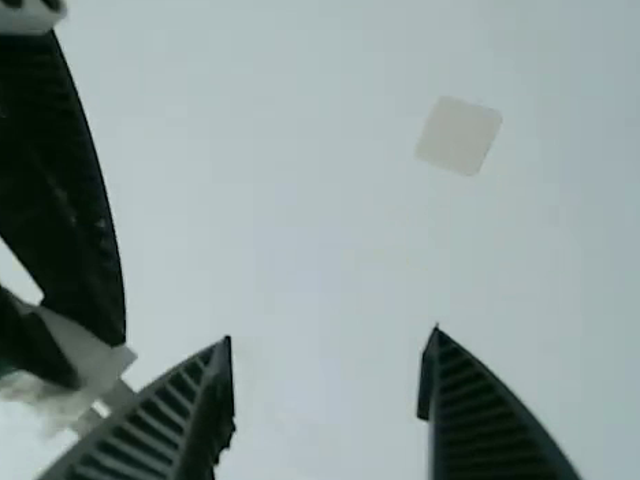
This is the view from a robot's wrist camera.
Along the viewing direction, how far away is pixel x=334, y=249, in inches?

21.4 inches

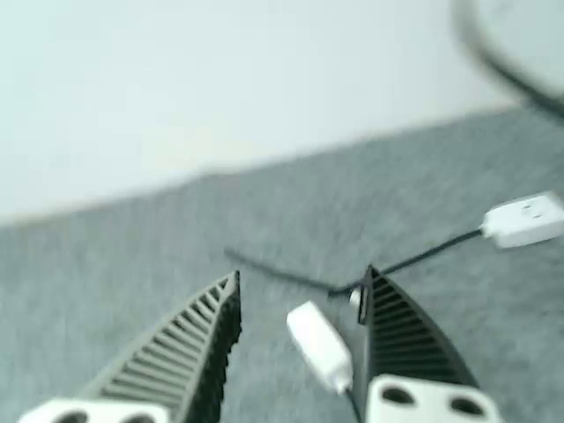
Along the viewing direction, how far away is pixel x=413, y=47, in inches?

15.6 inches

